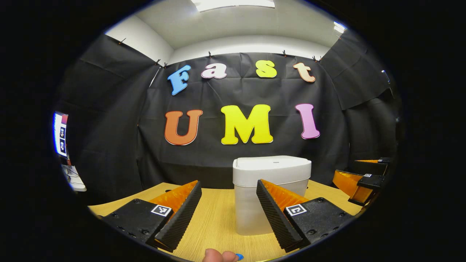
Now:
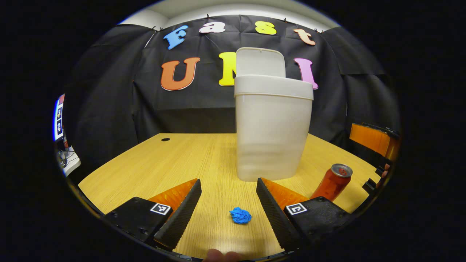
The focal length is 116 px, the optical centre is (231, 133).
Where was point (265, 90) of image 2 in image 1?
hidden
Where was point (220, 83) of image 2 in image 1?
[223, 141]
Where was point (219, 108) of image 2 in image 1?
[221, 167]
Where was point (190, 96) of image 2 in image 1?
[193, 153]
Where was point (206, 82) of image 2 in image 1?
[208, 139]
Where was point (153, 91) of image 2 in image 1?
[158, 141]
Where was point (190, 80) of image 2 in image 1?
[193, 137]
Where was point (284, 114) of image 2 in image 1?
hidden
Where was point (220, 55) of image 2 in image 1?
[222, 109]
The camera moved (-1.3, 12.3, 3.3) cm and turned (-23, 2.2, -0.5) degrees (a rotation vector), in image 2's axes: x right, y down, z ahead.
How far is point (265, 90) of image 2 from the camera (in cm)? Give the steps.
Match in image 1: hidden, so can't triangulate
Depth ~ 20.2 cm
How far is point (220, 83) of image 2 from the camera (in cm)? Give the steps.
Match in image 1: (223, 141)
Lens distortion: too large to triangulate
Depth ~ 67.5 cm
